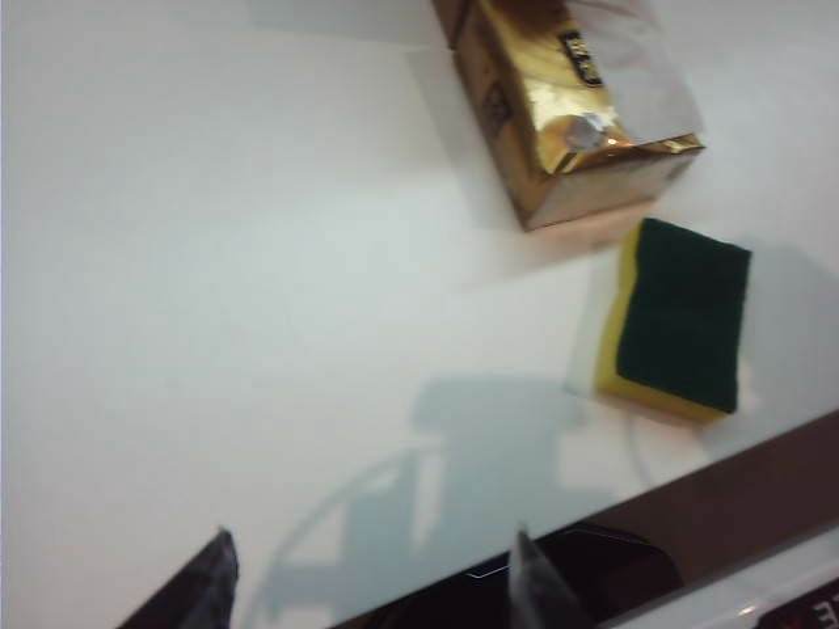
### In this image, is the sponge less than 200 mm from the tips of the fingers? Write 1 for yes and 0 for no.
0

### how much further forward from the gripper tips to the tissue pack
About 256 mm

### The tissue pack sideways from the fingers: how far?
Right: 81 mm

